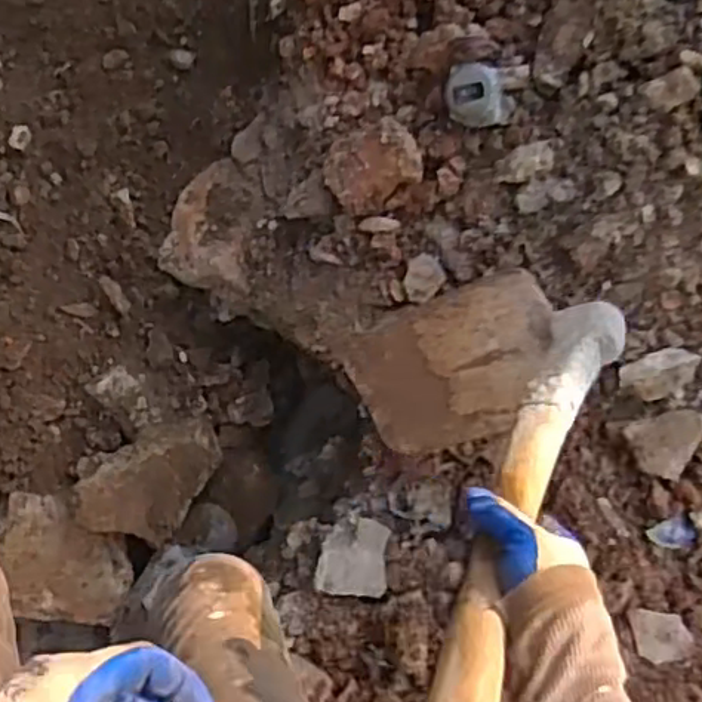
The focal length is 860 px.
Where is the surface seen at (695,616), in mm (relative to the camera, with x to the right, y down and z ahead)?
(343, 272, 912)

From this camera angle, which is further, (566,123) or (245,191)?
(245,191)

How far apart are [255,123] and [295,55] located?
109 mm

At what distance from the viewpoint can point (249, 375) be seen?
127.2cm

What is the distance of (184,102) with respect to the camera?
1.143 metres

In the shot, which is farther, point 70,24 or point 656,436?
point 70,24

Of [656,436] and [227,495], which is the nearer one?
[656,436]

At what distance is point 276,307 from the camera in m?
1.130

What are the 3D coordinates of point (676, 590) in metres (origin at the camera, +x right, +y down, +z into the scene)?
(0.326, 0.247, 0.919)

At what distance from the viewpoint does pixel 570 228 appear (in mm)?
955

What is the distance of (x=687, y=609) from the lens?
91.2 centimetres

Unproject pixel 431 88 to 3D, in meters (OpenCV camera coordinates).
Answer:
(0.083, -0.289, 1.014)

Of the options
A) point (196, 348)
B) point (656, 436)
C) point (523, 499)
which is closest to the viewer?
point (523, 499)

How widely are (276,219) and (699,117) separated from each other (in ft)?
1.518

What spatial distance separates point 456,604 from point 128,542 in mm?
778

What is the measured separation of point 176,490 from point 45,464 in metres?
0.192

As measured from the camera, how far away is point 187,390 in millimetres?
1223

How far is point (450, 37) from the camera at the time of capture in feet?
3.214

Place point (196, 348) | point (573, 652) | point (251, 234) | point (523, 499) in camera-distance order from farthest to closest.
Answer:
point (196, 348) > point (251, 234) > point (523, 499) > point (573, 652)

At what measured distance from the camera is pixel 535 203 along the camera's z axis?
0.972 meters

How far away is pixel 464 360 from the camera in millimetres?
867

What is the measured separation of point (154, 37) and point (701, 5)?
0.629 metres

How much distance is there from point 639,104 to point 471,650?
0.630 m
